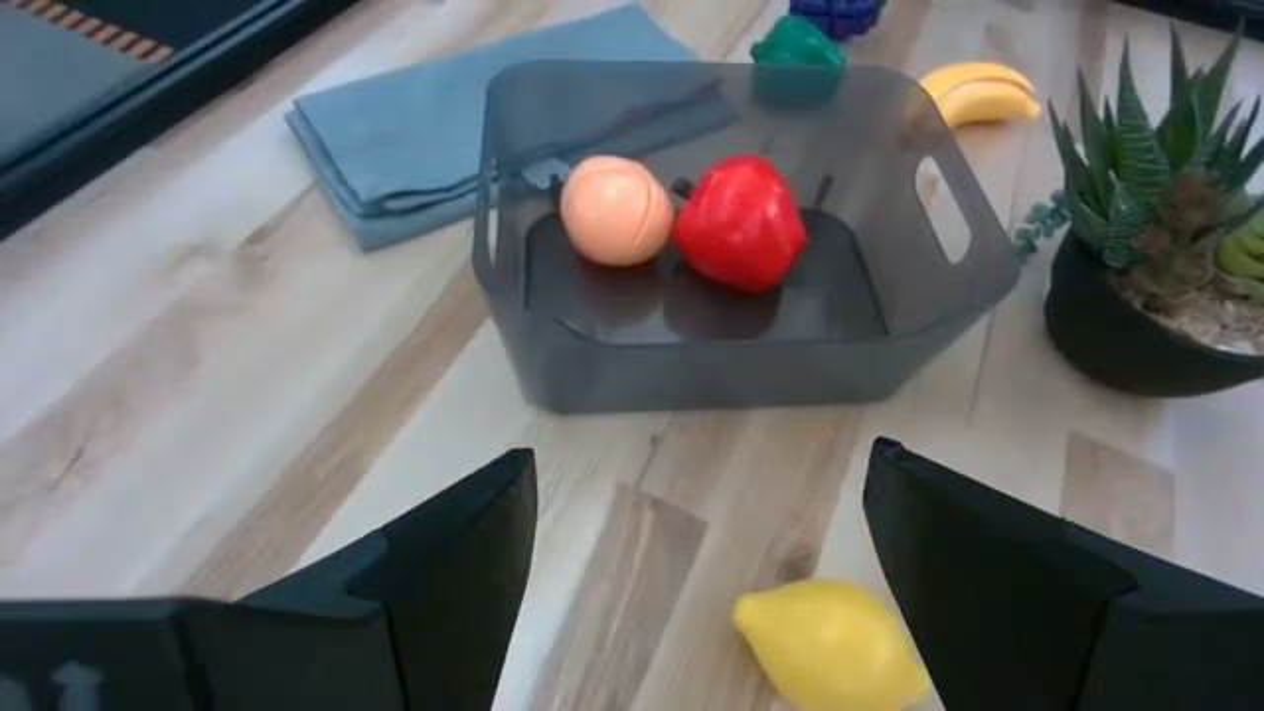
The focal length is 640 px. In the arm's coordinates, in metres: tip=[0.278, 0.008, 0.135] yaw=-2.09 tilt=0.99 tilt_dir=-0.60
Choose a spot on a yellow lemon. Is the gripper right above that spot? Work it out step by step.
Yellow lemon: at (830, 642)
Where the gripper would land: (620, 656)
Offset right in the picture ≈ 0.062 m
Offset up in the picture ≈ -0.003 m
Picture right, in the arm's axes = (cos(yaw), sin(yaw)) = (cos(-2.09), sin(-2.09)) = (-0.496, -0.868)
Picture up, in the arm's axes = (-sin(yaw), cos(yaw)) = (0.868, -0.496)
Move = offset right × picture right + offset up × picture up = 0.062 × (-0.496, -0.868) + (-0.003) × (0.868, -0.496) = (-0.033, -0.052) m
Goal = tip + move = (0.278, 0.008) + (-0.033, -0.052) = (0.245, -0.044) m
Distance to move = √((-0.033)² + (-0.052)²) = 0.062 m
Lined up (within 0.02 m)? 0.062 ≥ 0.02, so no
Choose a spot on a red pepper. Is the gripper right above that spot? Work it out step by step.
Red pepper: at (741, 224)
Where the gripper would land: (620, 656)
Offset right in the picture ≈ 0.044 m
Offset up in the picture ≈ 0.165 m
Picture right, in the arm's axes = (cos(yaw), sin(yaw)) = (cos(-2.09), sin(-2.09)) = (-0.496, -0.868)
Picture up, in the arm's axes = (-sin(yaw), cos(yaw)) = (0.868, -0.496)
Move = offset right × picture right + offset up × picture up = 0.044 × (-0.496, -0.868) + 0.165 × (0.868, -0.496) = (0.121, -0.120) m
Goal = tip + move = (0.278, 0.008) + (0.121, -0.120) = (0.399, -0.112) m
Distance to move = √(0.121² + (-0.120)²) = 0.170 m
Lined up (within 0.02 m)? 0.170 ≥ 0.02, so no
